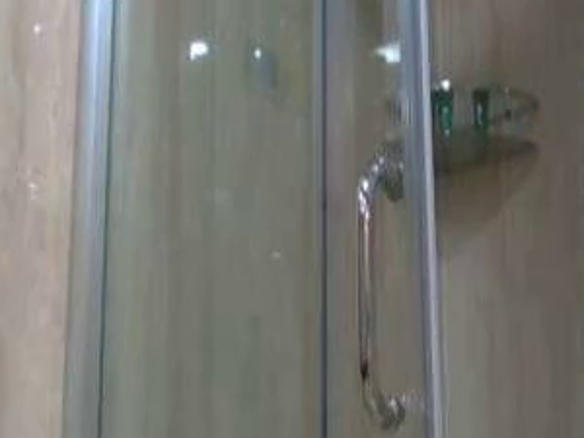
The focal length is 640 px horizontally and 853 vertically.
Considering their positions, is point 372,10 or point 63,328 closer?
point 372,10

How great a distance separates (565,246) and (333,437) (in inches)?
34.14

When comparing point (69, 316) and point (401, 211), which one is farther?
point (69, 316)

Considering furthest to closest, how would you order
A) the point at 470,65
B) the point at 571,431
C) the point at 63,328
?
the point at 470,65
the point at 571,431
the point at 63,328

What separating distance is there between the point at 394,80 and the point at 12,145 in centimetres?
46.3

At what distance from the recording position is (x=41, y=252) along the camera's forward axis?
755mm

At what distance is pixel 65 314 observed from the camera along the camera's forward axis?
76.3cm

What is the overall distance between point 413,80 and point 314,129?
9.0 cm

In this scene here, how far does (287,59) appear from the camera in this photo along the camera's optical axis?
0.618m

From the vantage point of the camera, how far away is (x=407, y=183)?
1.738 feet

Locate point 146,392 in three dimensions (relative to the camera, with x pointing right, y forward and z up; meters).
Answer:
(-0.176, 0.756, -0.158)

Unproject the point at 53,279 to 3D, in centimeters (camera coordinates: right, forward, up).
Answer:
(-29.0, 76.0, -5.5)

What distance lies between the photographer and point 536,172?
50.34 inches

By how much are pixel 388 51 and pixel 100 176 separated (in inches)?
15.68

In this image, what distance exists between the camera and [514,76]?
134.2cm

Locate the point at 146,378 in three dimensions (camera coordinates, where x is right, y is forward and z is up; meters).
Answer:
(-0.178, 0.762, -0.146)

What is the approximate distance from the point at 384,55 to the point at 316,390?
22.3 centimetres

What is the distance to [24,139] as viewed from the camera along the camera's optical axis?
2.489 feet

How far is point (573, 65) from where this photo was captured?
49.58 inches

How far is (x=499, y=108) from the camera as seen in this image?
51.46 inches

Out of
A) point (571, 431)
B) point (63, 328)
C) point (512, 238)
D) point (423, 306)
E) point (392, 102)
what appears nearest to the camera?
point (423, 306)

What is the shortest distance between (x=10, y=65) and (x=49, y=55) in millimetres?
52
